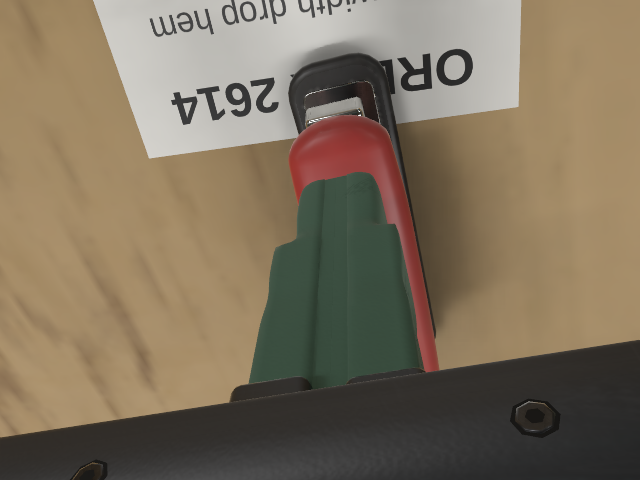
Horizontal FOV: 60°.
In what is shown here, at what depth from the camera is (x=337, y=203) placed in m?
0.134

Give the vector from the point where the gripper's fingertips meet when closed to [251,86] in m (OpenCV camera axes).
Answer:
(-0.033, -0.050, 0.063)

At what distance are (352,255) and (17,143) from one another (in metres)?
0.184

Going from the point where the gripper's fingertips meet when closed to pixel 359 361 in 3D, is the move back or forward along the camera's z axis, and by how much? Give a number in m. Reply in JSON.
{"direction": "back", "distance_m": 0.066}

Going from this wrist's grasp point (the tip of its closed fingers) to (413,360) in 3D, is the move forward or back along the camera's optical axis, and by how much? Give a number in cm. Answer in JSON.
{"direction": "back", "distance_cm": 6.7}

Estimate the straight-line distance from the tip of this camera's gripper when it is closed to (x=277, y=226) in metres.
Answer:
0.100

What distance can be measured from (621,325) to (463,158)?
12.4 centimetres

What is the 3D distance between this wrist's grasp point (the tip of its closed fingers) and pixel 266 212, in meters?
0.098

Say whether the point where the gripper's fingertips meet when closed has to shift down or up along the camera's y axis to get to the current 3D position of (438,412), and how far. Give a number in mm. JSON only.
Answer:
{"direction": "down", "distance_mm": 27}

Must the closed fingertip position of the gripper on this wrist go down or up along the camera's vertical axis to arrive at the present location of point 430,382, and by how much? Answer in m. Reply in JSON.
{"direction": "down", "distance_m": 0.025}

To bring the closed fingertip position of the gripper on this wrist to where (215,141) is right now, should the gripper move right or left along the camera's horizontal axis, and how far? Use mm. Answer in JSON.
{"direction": "left", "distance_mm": 49}

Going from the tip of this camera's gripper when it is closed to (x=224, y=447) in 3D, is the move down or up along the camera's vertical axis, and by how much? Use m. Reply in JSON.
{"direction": "down", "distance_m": 0.032}

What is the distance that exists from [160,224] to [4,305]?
0.100 metres

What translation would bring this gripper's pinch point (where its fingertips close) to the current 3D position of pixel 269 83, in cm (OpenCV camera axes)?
(-2.6, -5.1, 6.2)

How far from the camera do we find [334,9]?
0.199 m

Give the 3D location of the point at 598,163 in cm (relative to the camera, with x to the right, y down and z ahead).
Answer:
(11.3, -3.1, 22.7)

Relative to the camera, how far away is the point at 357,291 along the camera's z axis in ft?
0.334

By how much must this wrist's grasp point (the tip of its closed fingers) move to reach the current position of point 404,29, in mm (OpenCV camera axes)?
(24, -67, 49)

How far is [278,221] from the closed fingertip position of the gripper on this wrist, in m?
0.099

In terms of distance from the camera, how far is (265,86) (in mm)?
215
